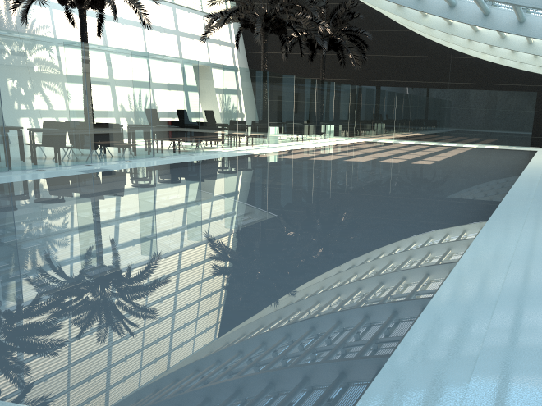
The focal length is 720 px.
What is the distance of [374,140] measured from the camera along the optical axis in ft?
128

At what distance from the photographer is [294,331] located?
510 cm

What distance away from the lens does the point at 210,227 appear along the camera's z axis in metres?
9.60

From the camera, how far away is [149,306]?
570 cm

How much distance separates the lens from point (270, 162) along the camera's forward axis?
2116cm

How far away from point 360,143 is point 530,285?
2873 cm

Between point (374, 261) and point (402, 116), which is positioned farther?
point (402, 116)

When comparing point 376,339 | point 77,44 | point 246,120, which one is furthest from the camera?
point 246,120

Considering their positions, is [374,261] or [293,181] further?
[293,181]

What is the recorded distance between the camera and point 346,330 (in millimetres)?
5137

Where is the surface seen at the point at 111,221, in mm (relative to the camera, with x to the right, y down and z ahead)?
(-2109, 259, 9891)

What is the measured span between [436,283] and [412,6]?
52.5 ft

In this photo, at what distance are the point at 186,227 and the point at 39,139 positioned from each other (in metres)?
7.98

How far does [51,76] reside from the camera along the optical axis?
16.7 metres

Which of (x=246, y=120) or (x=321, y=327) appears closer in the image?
(x=321, y=327)

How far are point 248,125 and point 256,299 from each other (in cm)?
2107

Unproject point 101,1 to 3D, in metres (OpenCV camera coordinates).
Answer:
(-5.21, -6.08, 24.90)

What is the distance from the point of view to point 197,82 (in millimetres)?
23032

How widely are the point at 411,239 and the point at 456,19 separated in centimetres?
1336

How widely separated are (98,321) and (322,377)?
192 centimetres

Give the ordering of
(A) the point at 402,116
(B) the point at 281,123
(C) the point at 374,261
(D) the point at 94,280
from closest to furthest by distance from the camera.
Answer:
(D) the point at 94,280 < (C) the point at 374,261 < (B) the point at 281,123 < (A) the point at 402,116

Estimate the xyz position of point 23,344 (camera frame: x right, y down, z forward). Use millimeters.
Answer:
(-1609, 916, 4708)

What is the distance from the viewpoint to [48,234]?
873 cm
